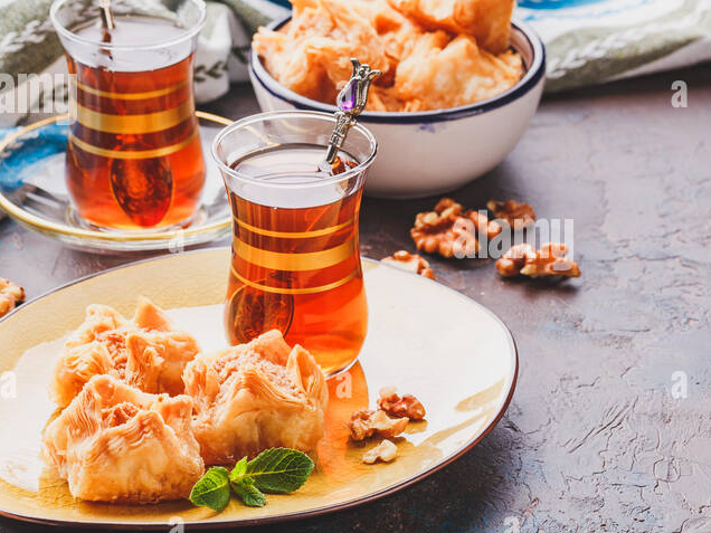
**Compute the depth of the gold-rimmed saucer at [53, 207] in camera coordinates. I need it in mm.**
Somewhere near 836 mm.

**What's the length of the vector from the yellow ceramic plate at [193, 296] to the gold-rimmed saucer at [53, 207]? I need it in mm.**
Approximately 97 mm.

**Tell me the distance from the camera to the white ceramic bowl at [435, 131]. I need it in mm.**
Maybe 844 mm.

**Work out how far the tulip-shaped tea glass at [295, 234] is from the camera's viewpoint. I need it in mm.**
The camera is 720 mm from the tulip-shaped tea glass at [295, 234].

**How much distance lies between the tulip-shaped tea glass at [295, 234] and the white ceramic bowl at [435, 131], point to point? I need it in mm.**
About 140 mm.

